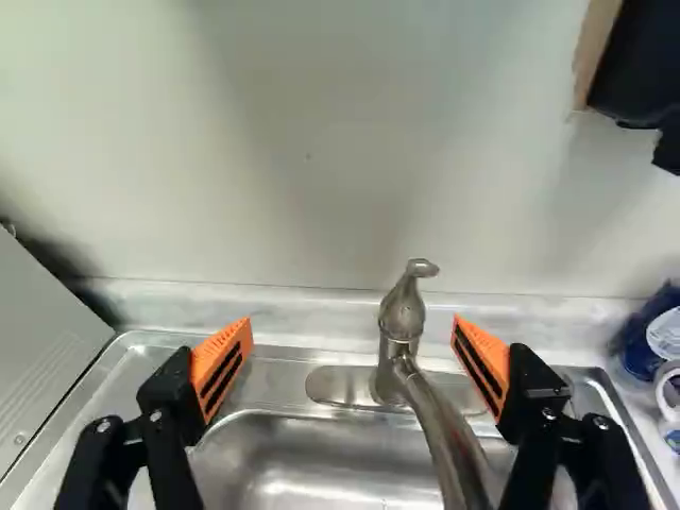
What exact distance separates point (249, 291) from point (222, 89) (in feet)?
0.893

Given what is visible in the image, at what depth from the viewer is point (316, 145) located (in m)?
0.253

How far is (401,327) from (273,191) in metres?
0.206

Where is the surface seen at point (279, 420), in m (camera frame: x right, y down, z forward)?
(-0.100, 0.222, 0.365)

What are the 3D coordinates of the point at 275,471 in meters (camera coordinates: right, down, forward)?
(-0.131, 0.362, 0.444)

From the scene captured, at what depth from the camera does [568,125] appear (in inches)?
8.63

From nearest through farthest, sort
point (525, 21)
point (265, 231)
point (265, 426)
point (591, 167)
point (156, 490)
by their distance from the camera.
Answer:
point (156, 490), point (525, 21), point (591, 167), point (265, 231), point (265, 426)

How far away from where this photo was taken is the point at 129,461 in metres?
0.103

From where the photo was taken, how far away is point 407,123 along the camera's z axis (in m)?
0.232

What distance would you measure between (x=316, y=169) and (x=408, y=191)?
10.3 cm

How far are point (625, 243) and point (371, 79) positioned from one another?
1.126ft

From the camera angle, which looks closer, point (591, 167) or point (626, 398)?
point (591, 167)

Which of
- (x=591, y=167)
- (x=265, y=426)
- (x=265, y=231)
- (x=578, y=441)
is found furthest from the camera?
(x=265, y=426)

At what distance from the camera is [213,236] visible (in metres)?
0.347

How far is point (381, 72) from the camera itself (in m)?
0.208

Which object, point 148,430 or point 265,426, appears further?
point 265,426

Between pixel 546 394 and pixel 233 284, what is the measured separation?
1.346 feet

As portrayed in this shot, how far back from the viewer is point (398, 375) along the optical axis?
0.257 metres

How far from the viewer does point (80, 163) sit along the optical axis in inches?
11.41

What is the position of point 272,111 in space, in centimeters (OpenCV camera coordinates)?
(-7.2, -14.6, 23.5)

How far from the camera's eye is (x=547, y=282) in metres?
0.343
